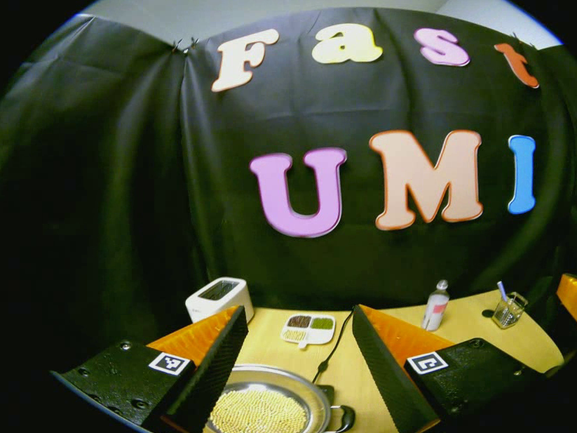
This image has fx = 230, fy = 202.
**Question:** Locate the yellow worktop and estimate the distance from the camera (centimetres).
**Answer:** 468,323, 45 centimeters

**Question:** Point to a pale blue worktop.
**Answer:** Not in view.

